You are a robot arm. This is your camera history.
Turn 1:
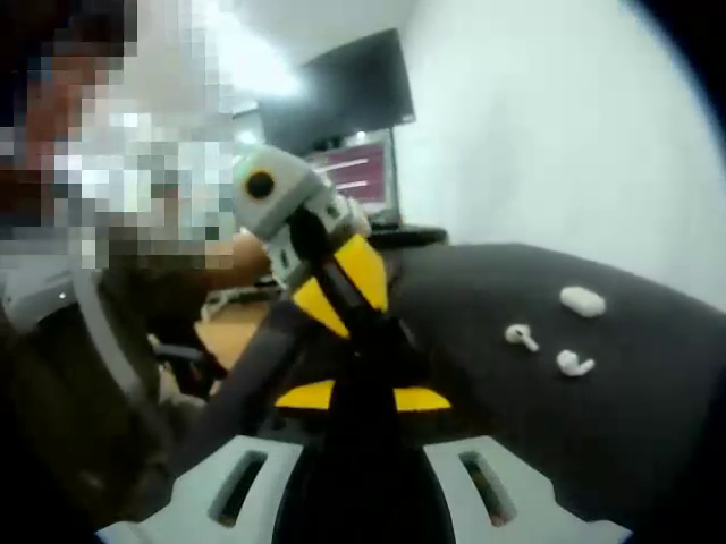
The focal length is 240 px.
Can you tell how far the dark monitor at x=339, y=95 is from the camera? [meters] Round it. 0.63 m
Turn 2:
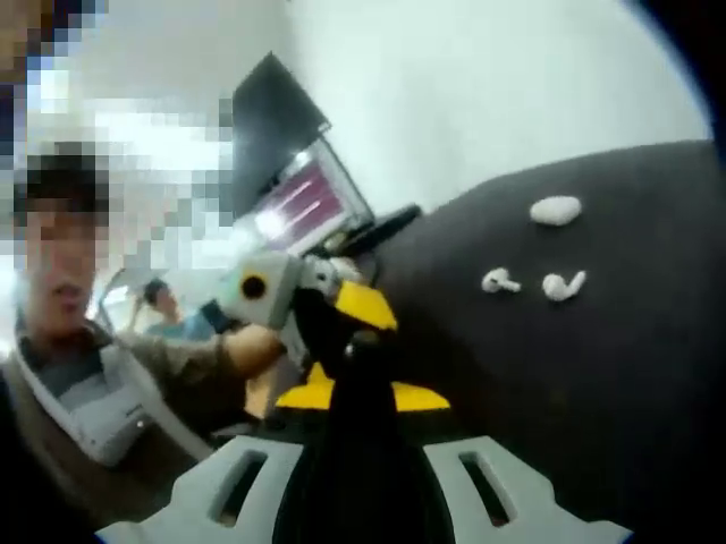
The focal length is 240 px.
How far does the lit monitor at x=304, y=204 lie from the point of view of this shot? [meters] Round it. 0.78 m
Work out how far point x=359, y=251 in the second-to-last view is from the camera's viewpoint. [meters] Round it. 0.14 m
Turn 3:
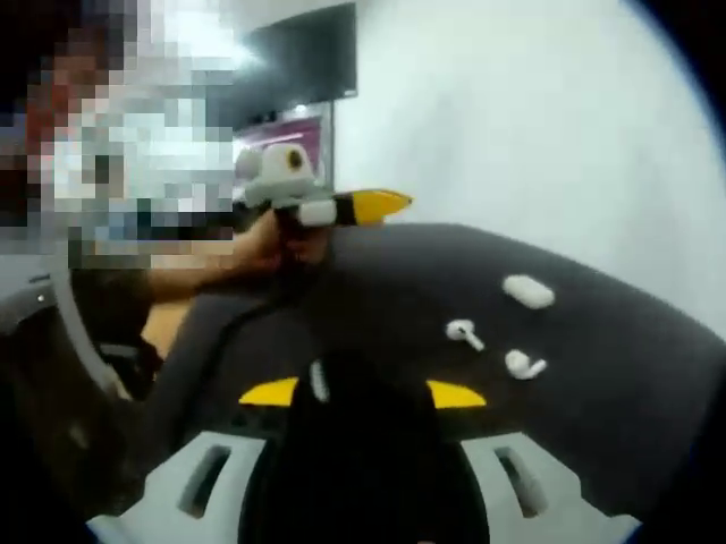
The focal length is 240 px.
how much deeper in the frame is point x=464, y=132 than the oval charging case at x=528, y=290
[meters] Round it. 0.43 m
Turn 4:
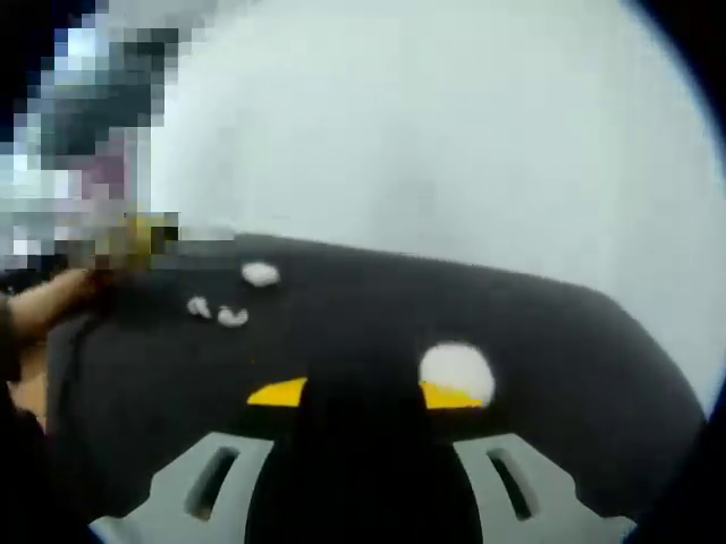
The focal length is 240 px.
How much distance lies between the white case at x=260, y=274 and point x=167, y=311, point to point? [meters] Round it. 0.15 m
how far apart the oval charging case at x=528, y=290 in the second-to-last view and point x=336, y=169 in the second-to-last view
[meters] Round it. 2.19 m
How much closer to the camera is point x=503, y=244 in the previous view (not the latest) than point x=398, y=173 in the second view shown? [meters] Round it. 0.81 m
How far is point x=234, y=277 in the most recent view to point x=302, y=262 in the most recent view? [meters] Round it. 0.14 m
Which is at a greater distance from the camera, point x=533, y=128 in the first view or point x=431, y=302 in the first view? Point x=533, y=128 in the first view
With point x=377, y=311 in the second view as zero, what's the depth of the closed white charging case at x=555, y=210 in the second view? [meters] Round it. 0.03 m
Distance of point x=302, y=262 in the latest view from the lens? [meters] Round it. 0.46 m
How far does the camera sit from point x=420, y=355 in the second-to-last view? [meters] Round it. 0.16 m
